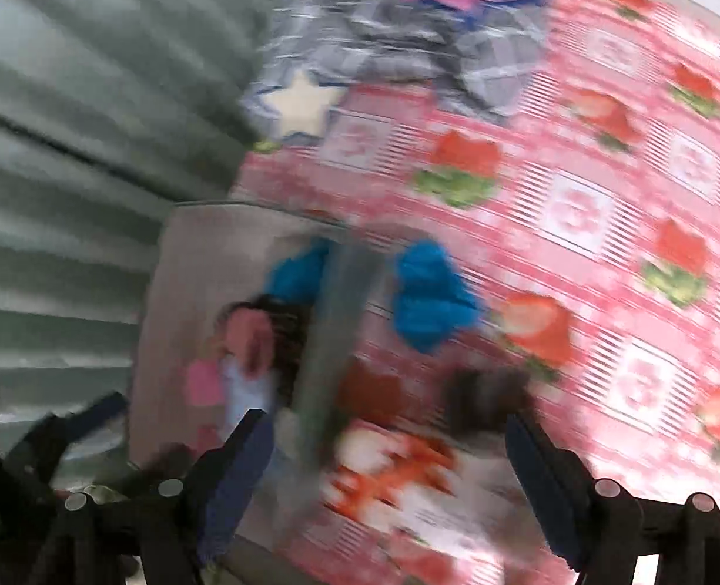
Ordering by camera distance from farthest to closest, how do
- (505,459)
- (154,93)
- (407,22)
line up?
(154,93) > (407,22) > (505,459)

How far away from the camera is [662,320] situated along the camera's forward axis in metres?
0.251

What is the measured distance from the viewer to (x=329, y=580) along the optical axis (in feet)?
0.961

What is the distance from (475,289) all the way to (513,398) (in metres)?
0.111

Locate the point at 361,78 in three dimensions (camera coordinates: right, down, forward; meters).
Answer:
(-0.002, -0.243, 0.358)

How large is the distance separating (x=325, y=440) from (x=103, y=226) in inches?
25.27

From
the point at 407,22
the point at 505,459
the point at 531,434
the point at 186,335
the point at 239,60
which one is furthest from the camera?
the point at 239,60

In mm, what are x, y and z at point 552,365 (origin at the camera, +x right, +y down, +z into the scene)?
(169, 63, 283)

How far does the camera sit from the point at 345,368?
0.328 meters

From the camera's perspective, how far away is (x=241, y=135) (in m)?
0.873

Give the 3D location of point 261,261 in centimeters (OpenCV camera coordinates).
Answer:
(-11.1, -3.5, 39.4)

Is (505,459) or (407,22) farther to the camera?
(407,22)

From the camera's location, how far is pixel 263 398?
1.008 ft

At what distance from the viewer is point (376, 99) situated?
37.8 centimetres

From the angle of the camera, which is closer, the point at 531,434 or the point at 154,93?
the point at 531,434

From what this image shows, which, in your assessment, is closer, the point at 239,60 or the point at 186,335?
the point at 186,335

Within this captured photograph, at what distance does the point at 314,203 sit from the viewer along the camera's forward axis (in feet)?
1.248

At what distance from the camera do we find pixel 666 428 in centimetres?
23.2

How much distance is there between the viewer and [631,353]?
0.847 feet

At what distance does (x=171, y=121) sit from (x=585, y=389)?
0.887 meters

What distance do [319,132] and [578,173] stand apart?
0.287 meters

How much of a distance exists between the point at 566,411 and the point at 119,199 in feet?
2.729

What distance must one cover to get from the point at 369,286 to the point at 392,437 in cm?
14.2
